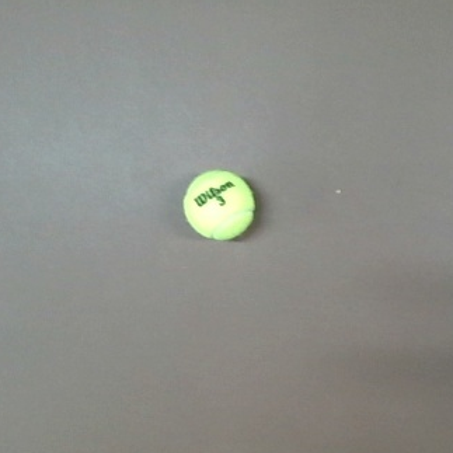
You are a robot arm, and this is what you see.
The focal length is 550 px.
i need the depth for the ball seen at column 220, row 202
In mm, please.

524 mm

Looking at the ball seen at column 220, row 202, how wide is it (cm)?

6.9 cm

